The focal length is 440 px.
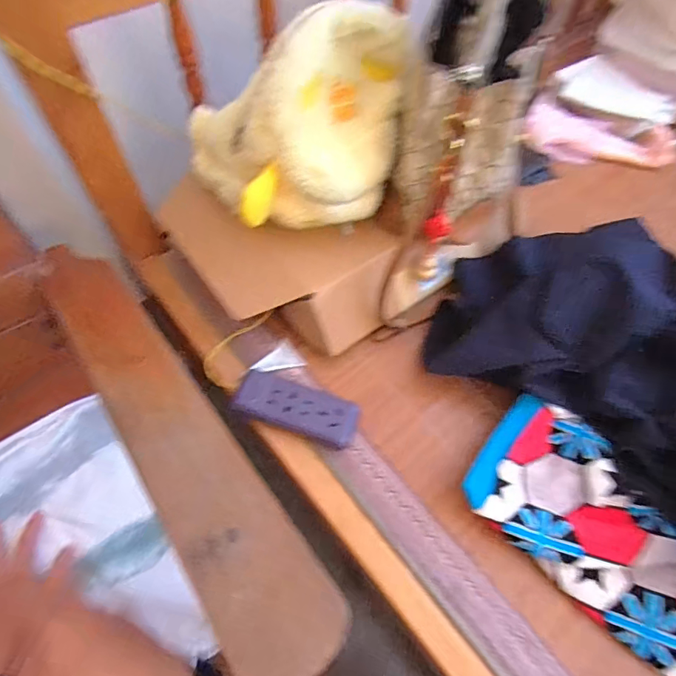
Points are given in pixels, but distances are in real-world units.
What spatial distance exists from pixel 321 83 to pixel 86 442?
1.687ft

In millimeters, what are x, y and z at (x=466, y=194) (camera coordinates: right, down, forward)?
(133, -149, 456)

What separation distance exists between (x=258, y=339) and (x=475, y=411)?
27.1 cm

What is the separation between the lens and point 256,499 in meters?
0.295

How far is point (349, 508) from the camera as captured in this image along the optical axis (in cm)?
44.8

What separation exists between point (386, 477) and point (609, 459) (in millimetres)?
218

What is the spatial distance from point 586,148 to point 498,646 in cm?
72.1

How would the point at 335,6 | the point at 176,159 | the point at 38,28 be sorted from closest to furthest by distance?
1. the point at 38,28
2. the point at 335,6
3. the point at 176,159

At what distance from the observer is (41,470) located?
21.35 inches

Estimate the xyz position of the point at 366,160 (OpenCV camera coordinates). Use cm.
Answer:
(3.0, -18.6, 46.2)

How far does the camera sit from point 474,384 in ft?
1.679

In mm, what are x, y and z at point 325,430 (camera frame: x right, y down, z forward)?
(-14, 100, 472)

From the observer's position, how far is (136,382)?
357 mm

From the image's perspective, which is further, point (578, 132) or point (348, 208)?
point (578, 132)

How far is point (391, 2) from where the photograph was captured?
2.007 feet

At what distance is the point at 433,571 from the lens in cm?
42.2

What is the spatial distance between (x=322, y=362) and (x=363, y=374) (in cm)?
5.2

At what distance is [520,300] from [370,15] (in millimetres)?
336

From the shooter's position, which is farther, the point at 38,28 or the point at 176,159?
the point at 176,159

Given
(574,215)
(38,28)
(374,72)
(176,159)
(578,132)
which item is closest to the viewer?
(38,28)

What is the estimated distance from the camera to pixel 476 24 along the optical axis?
1.486 feet

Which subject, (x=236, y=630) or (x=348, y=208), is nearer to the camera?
(x=236, y=630)

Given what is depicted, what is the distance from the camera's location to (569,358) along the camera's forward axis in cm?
45.8
